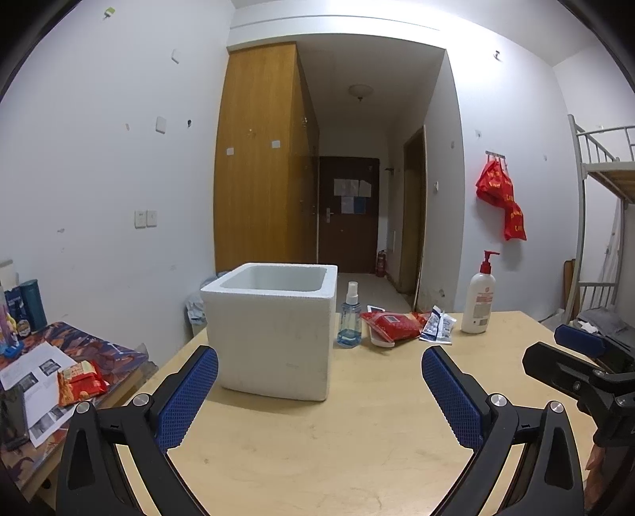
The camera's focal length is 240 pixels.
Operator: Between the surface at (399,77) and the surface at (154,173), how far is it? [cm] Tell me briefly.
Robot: Around 246 cm, point to point.
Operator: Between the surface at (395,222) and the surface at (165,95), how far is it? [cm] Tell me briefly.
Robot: Around 334 cm, point to point.
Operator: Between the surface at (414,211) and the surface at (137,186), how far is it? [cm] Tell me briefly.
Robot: Around 295 cm, point to point.
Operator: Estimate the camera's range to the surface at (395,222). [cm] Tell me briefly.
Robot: Somewhere near 353 cm.
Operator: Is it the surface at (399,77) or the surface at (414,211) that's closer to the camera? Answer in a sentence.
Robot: The surface at (399,77) is closer.
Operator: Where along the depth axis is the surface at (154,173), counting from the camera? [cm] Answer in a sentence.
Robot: The surface at (154,173) sits about 99 cm away.
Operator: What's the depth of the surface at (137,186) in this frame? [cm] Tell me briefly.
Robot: About 89 cm.
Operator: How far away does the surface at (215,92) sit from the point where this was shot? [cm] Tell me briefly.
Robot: About 136 cm.
